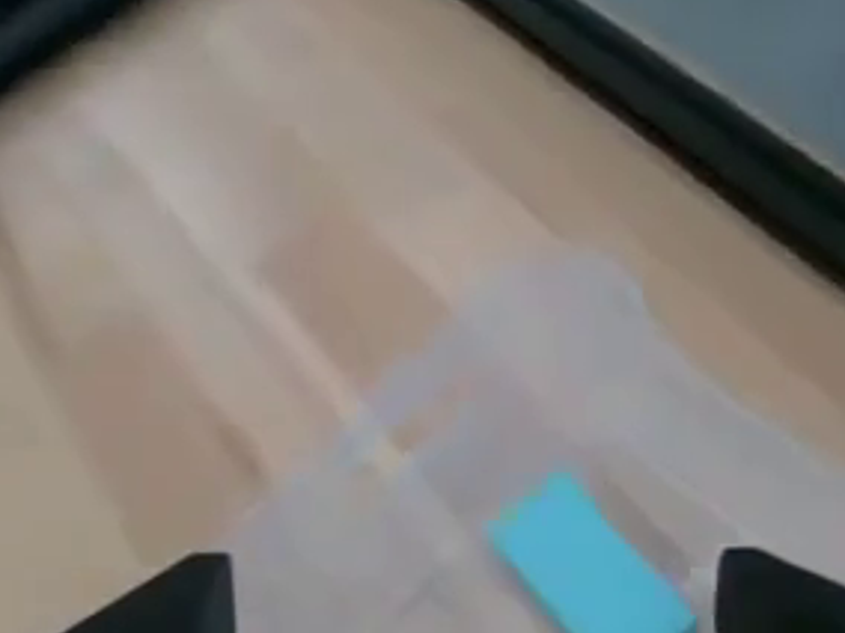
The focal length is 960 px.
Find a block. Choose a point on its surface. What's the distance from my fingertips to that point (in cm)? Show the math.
Where the fingertips would meet: at (494, 588), depth ≈ 10.9 cm
Block: at (614, 601), depth ≈ 26.6 cm
Forward = object depth - fingertip depth = 26.6 - 10.9 = 15.7 cm
Right of the fingertips ≈ 4.9 cm
Down from the fingertips ≈ 3.1 cm
Straight-line distance = √(forward² + right² + down²) = √(15.7² + 4.9² + 3.1²) = 16.7 cm
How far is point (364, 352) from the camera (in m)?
0.34
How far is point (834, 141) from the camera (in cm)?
32.6
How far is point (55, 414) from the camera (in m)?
0.36
